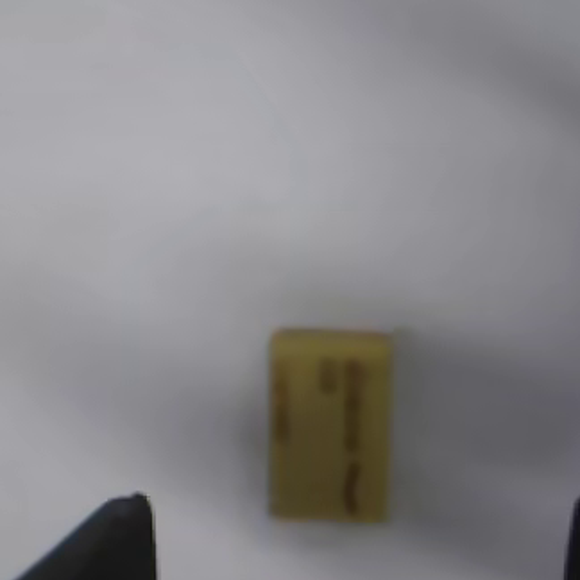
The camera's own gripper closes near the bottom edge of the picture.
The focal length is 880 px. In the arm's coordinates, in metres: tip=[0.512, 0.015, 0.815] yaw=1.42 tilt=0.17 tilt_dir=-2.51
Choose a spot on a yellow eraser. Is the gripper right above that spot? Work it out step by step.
Yellow eraser: pixel (332, 421)
Where the gripper would land: (374, 469)
Offset right in the image ≈ -0.006 m
Offset up in the image ≈ 0.008 m
Image right, in the arm's axes = (cos(yaw), sin(yaw)) = (cos(1.42), sin(1.42)) = (0.150, 0.989)
Image up, in the arm's axes = (-sin(yaw), cos(yaw)) = (-0.989, 0.150)
Move = offset right × image right + offset up × image up = -0.006 × (0.150, 0.989) + 0.008 × (-0.989, 0.150) = (-0.009, -0.005) m
New position = tip + move = (0.512, 0.015) + (-0.009, -0.005) = (0.503, 0.010) m
Length of the move = √((-0.009)² + (-0.005)²) = 0.010 m
Lined up (within 0.02 m)? 0.010 < 0.02, so yes
